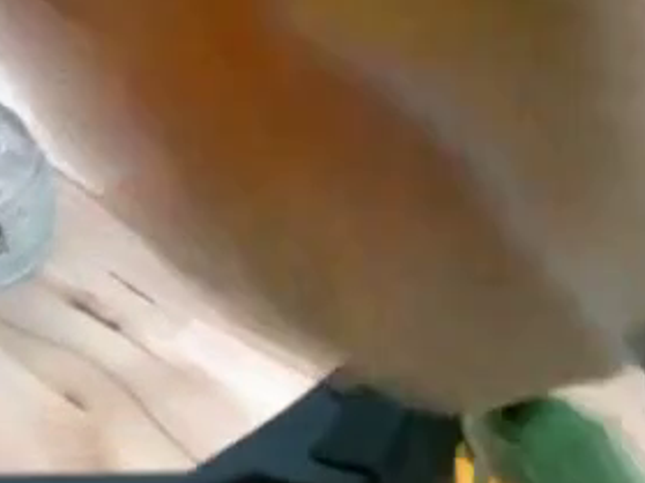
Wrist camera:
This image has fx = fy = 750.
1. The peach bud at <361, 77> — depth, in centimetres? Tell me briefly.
The peach bud at <361, 77> lies at roughly 5.8cm from the camera.
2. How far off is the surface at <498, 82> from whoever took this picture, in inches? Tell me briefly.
From where the picture was taken, the surface at <498, 82> is about 2.3in away.
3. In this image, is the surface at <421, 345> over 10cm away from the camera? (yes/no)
No
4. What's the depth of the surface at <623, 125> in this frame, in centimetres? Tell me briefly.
The camera is separated from the surface at <623, 125> by 6.0cm.
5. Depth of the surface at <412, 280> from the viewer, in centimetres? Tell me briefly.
In camera coordinates, the surface at <412, 280> has a depth of 6.6cm.
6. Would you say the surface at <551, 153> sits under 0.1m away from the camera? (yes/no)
Yes
